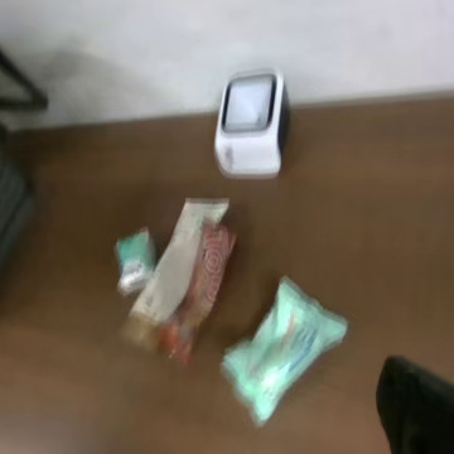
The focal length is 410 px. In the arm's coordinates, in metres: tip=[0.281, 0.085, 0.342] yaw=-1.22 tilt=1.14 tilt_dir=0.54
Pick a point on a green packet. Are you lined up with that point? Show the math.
Green packet: at (302, 329)
Spot straight below the gripper: below the picture
Gap right in the picture ≈ 0.002 m
Gap up in the picture ≈ 0.136 m
Picture right, in the arm's axes = (cos(yaw), sin(yaw)) = (cos(-1.22), sin(-1.22)) = (0.344, -0.939)
Picture up, in the arm's axes = (-sin(yaw), cos(yaw)) = (0.939, 0.344)
Move = gap right × picture right + gap up × picture up = 0.002 × (0.344, -0.939) + 0.136 × (0.939, 0.344) = (0.128, 0.045) m
Goal = tip + move = (0.281, 0.085) + (0.128, 0.045) = (0.409, 0.130) m
Distance to move = √(0.128² + 0.045²) = 0.136 m
Lined up (within 0.02 m)? 0.136 ≥ 0.02, so no
